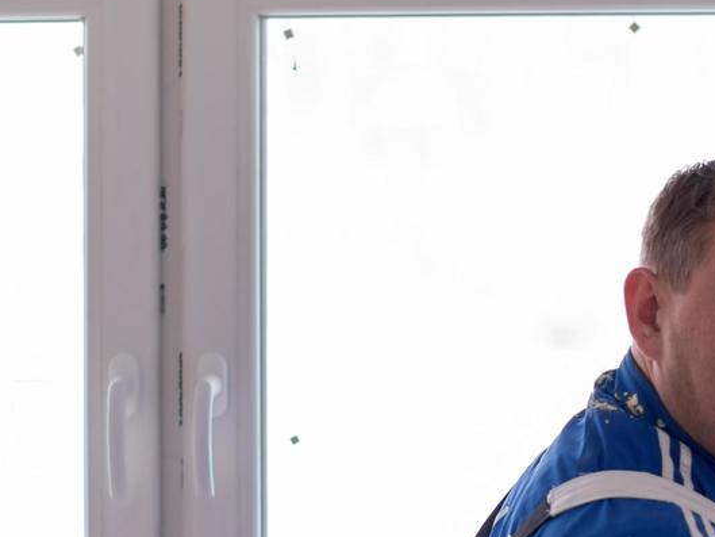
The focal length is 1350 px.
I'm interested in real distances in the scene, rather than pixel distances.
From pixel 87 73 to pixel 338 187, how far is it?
0.34 metres

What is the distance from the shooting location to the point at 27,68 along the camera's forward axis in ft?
5.92

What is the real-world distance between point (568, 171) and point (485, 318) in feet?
0.68

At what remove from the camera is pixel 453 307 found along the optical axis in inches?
66.6

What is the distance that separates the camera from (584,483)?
96 cm

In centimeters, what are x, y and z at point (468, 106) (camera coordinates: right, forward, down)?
(14, 169, -20)

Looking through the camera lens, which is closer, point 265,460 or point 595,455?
point 595,455

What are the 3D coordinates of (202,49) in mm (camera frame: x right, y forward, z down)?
(-185, 1726, -264)

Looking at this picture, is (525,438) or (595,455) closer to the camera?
(595,455)

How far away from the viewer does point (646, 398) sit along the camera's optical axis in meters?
1.03

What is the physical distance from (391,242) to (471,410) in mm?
232

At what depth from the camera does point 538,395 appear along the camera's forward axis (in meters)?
1.66

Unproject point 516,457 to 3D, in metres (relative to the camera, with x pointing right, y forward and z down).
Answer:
(0.20, 1.66, 0.24)

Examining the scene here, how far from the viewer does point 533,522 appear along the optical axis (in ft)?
3.22

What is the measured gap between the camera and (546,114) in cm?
167

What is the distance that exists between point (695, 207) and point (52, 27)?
1.01 m

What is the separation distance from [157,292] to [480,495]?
472mm

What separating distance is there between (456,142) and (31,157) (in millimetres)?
542

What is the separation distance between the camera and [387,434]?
1.70 meters

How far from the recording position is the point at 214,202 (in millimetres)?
1707
